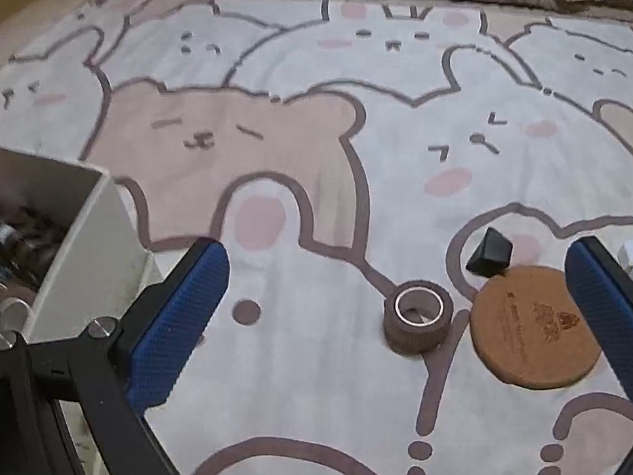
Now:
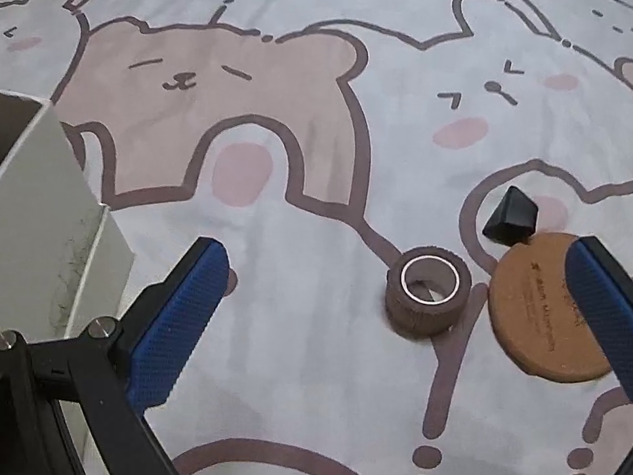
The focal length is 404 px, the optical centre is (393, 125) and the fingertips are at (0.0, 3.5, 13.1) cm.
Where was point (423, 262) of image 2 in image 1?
[414, 292]
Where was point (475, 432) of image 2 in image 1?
[460, 430]
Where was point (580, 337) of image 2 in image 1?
[549, 351]
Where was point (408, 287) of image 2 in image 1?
[402, 312]
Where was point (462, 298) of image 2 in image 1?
[446, 321]
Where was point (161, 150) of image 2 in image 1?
[188, 202]
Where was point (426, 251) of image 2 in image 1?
[416, 284]
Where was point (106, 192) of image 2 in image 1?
[142, 238]
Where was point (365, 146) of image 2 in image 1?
[365, 196]
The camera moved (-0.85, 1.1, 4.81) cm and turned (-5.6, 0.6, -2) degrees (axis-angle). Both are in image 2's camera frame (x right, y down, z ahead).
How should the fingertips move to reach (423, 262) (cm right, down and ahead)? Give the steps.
Same point in image 1: (414, 292)
Lens distortion: small
Corrected for the turn = (414, 292) rotated by (5.6, -0.6, 2) degrees = (404, 248)
Disparity in x = 404 - 423 = -19 px
Pixels from centre = 404 - 393 = 11 px
Depth = (focal length · move right - pixels from centre · move ahead) / disparity = (404 · (-0.85) - 11 · 4.81) / (-19) = (-343.4 - 52.91) / (-19) = -396.31 / (-19) = 20.9 cm
Right of the camera ≈ 1.6 cm
Down from the camera ≈ 7.3 cm
Offset = (right, down, depth) - fingertips = (1.6, 7.3, 20.9) - (0.0, 3.5, 13.1) = (1.6, 3.8, 7.8) cm
Between the fingers? no
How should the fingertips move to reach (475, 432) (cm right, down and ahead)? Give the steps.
Same point in image 1: (460, 430)
Lens distortion: too large to triangulate
Depth by eye ≈ 14.8 cm
Right of the camera ≈ 3.9 cm
Down from the camera ≈ 14.5 cm
Offset = (right, down, depth) - fingertips = (3.9, 14.5, 14.8) - (0.0, 3.5, 13.1) = (3.9, 11.0, 1.7) cm
Between the fingers? no
